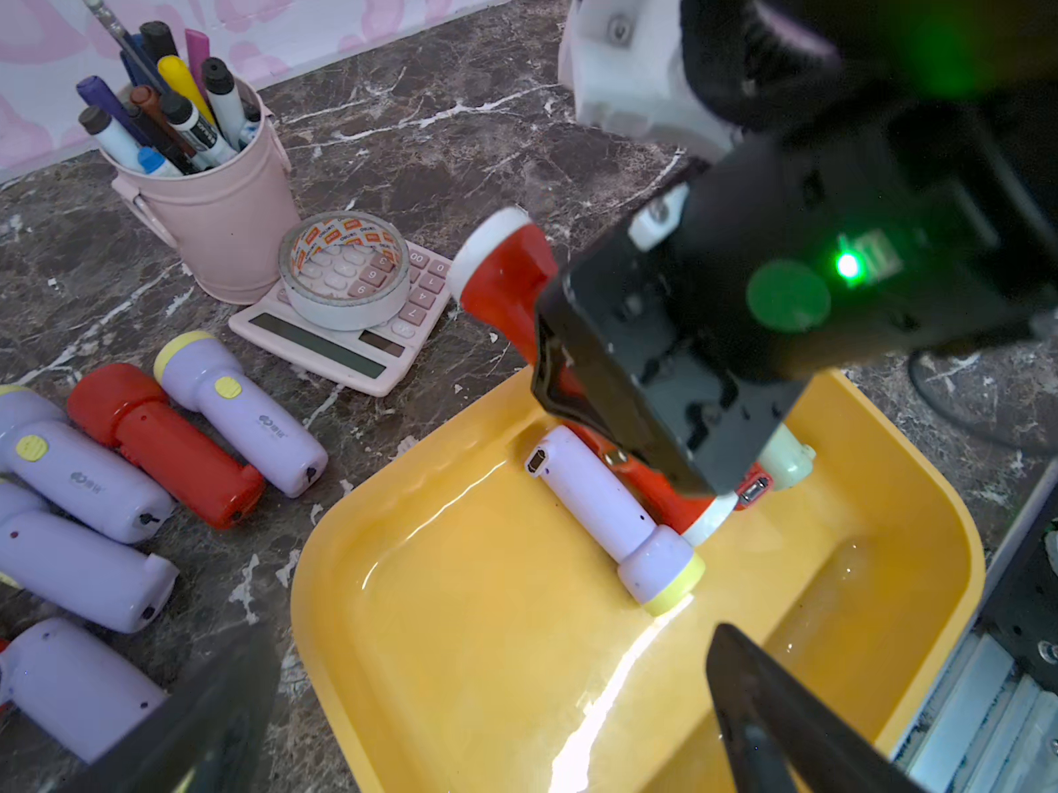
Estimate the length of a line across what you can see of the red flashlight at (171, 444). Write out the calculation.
Actual span ≈ 12.5 cm
Edge pixels: (83, 379), (254, 506)
Span in pixels = sqrt((254 - 83)^2 + (506 - 379)^2) = 213 px
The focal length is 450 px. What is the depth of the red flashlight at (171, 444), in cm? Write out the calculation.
Depth = focal length * actual span / span in pixels = 450 * 12.5 / 213 = 26.4 cm
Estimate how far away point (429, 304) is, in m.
0.345
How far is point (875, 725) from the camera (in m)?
0.223
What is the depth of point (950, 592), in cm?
25.3
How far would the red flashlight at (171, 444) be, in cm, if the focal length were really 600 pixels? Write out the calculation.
Depth = focal length * actual span / span in pixels = 600 * 12.5 / 213 = 35.2 cm
